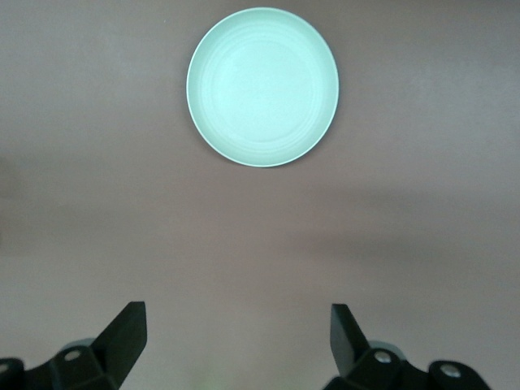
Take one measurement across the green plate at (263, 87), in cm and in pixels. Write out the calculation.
Real size ≈ 22.9 cm
Opposite edges: (186, 87), (339, 87)
Size in the image = 339 - 186 = 153 px
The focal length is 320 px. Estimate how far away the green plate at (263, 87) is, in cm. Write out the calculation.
Distance from the camera = focal length · real size / size in the image = 320 · 22.9 / 153 = 47.9 cm
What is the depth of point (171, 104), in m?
0.498
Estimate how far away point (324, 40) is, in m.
0.471
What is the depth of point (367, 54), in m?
0.474
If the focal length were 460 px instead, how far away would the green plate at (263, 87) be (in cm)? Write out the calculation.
Distance from the camera = focal length · real size / size in the image = 460 · 22.9 / 153 = 68.8 cm
